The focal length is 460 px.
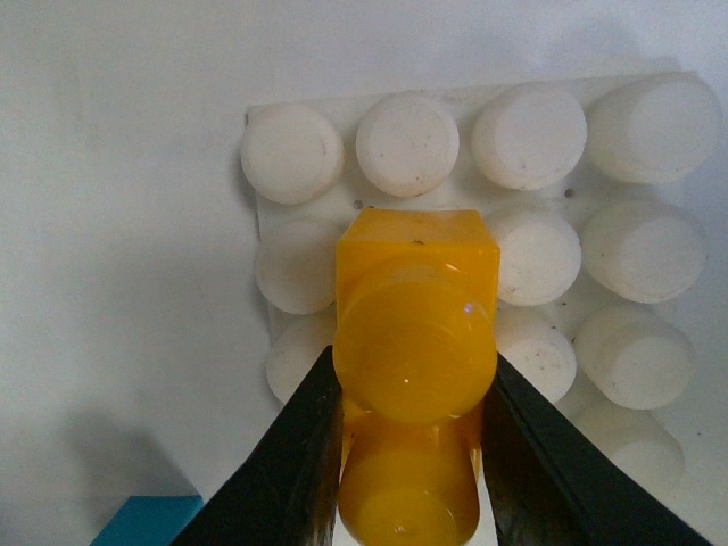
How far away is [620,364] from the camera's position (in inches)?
4.89

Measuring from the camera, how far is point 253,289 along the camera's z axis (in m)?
0.161

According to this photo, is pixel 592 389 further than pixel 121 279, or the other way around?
pixel 121 279

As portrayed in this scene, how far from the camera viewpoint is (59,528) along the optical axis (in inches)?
7.69

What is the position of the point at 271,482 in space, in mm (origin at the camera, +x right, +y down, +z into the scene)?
(-13, 28, 62)

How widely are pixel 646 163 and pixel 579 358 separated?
58 millimetres

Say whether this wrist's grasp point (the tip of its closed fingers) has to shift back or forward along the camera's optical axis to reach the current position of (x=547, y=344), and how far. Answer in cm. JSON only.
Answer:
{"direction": "forward", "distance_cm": 2.3}

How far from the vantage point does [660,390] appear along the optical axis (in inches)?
4.94

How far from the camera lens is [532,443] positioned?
0.230ft

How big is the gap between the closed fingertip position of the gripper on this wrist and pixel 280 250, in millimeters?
51

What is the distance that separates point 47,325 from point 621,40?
0.720 ft

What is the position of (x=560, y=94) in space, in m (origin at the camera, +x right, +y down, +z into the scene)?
(0.048, -0.045, 0.110)

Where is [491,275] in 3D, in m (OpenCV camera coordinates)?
(0.024, -0.001, 0.084)

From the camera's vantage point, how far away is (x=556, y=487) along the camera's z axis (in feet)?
0.207

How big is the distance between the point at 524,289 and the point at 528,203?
0.086 ft

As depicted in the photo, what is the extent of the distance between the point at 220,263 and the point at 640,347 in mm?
134

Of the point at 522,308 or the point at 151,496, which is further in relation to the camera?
the point at 151,496

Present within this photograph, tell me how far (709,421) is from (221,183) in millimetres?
182

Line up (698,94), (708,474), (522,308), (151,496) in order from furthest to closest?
(151,496), (708,474), (522,308), (698,94)

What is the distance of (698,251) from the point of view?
116 millimetres

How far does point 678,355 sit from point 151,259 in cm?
16.9

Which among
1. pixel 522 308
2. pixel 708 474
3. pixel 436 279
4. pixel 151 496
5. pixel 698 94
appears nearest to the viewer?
pixel 436 279

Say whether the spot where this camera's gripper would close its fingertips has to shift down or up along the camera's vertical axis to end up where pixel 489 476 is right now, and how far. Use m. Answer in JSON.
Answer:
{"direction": "down", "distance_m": 0.020}

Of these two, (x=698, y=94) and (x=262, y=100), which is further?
(x=262, y=100)

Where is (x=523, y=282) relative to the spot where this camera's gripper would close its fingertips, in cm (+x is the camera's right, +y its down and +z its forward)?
(3.3, -1.8, 2.0)

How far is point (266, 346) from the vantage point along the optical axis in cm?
16.5

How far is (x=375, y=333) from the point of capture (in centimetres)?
7.2
